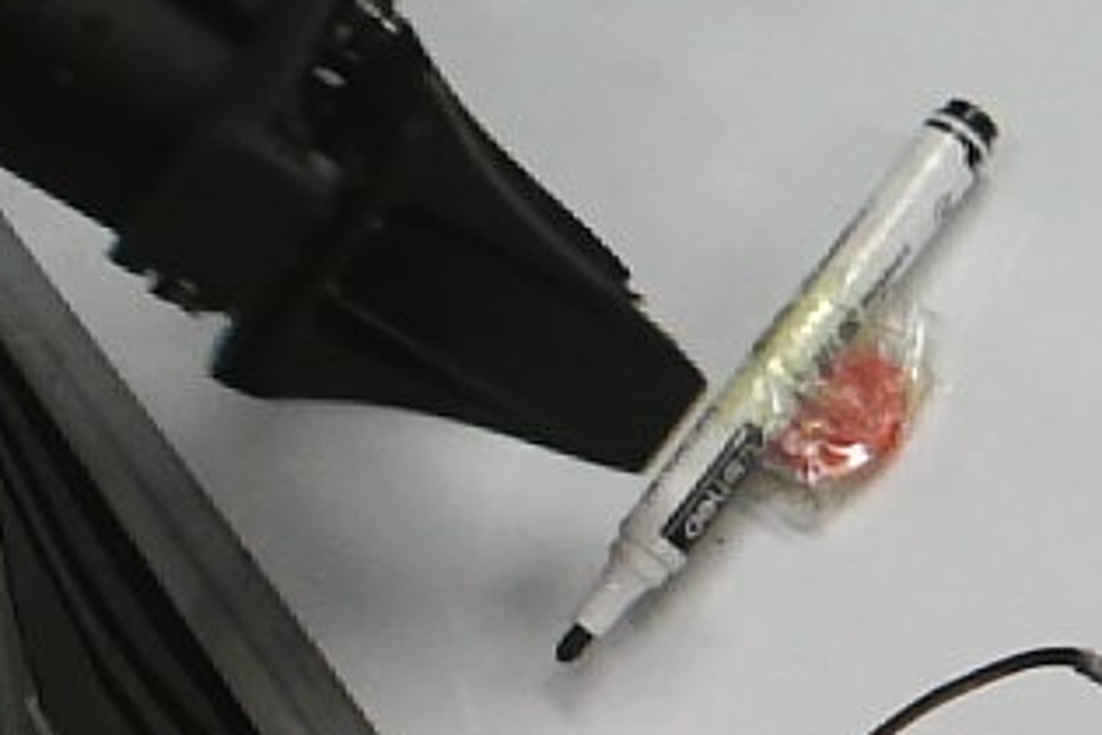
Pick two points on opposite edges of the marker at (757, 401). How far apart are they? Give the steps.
Physical size ≈ 14.0 cm
Edge pixels: (559, 658), (982, 109)
Size in the image = sqrt((982 - 559)^2 + (658 - 109)^2) = 693 px
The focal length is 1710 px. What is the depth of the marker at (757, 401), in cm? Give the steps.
Depth = focal length * physical size / size in the image = 1710 * 14.0 / 693 = 34.5 cm
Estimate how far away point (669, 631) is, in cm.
35.0
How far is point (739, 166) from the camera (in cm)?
39.4
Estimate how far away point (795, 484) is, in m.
0.35
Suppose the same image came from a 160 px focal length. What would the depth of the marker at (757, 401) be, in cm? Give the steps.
Depth = focal length * physical size / size in the image = 160 * 14.0 / 693 = 3.2 cm
